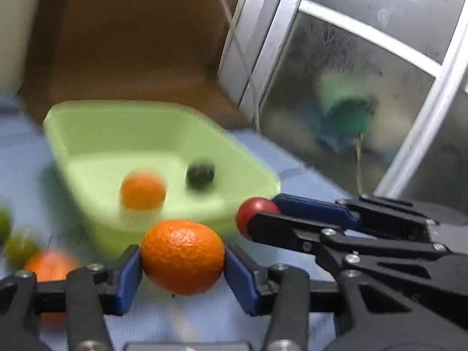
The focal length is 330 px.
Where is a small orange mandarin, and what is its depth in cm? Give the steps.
Position in the image: (144, 190)
Endpoints: (120, 190), (166, 190)
Apparent size = 166 − 120 = 46 px
True size ≈ 3.6 cm
Depth = focal length × true size ÷ apparent size = 330 × 3.6 ÷ 46 = 25.8 cm
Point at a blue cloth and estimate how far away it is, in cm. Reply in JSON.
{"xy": [0, 174], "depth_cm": 26.1}
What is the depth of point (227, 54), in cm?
63.1
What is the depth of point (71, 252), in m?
0.22
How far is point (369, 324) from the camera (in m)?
0.06
